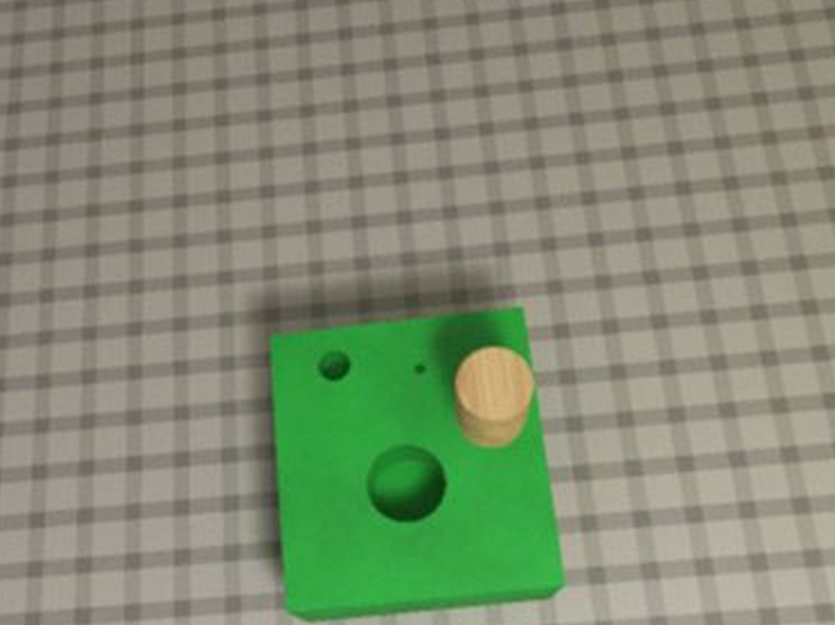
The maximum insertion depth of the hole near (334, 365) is 1.7 cm.
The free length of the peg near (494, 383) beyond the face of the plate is 4.8 cm.
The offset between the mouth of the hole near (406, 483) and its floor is 3.4 cm.
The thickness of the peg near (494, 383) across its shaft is 3.5 cm.
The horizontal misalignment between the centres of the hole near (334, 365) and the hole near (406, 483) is 7.3 cm.
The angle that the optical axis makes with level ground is 67 degrees.
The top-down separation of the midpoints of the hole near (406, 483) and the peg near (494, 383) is 5.5 cm.
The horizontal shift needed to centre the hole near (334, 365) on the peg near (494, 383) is 8.4 cm.
